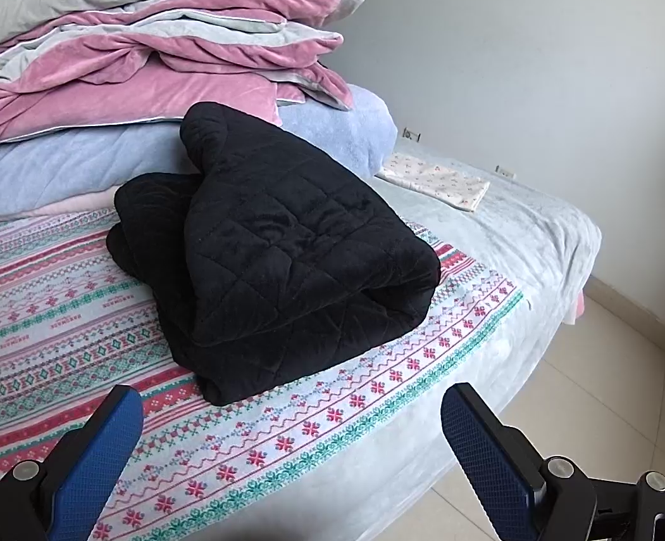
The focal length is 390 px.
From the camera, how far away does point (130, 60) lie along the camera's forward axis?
18.09 inches

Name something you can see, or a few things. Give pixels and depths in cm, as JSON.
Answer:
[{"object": "patterned bedspread", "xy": [7, 303], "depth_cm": 36.3}, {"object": "black quilted garment", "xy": [286, 252], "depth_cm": 35.7}, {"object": "small floral cloth", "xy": [438, 179], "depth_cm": 78.2}]

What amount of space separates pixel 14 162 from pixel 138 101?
0.818ft

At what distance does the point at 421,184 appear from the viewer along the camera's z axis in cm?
76.1

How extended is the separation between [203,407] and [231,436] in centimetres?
4.1

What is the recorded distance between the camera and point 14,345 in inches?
12.74

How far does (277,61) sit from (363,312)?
39.1 cm

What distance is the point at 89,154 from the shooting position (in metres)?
0.508

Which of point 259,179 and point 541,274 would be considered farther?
point 541,274

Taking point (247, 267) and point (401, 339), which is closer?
point (247, 267)

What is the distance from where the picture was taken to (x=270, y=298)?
0.328 m

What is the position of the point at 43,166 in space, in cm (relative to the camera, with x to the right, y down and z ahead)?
(-46.5, -17.3, 48.9)

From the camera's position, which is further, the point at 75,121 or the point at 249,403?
the point at 75,121

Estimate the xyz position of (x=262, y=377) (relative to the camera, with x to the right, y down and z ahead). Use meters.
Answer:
(-0.064, 0.100, 0.349)

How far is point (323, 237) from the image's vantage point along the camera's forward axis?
1.258 feet

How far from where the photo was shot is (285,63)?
0.529 meters

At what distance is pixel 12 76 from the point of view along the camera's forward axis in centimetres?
39.5

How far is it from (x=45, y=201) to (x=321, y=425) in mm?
555
